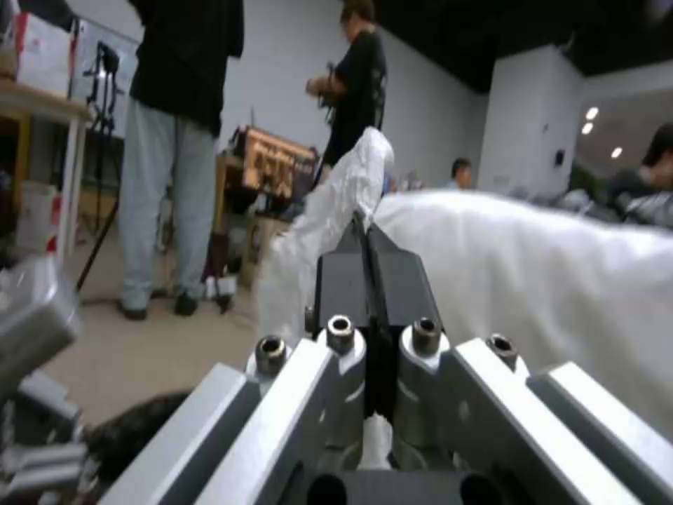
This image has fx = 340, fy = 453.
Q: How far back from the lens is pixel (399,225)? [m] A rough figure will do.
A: About 0.55 m
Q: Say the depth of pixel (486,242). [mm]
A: About 415 mm
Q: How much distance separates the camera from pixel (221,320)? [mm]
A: About 1675 mm
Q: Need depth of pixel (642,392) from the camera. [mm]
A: About 273 mm
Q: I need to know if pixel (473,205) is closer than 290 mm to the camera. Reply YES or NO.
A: NO
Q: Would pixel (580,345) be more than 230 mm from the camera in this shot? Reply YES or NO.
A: YES
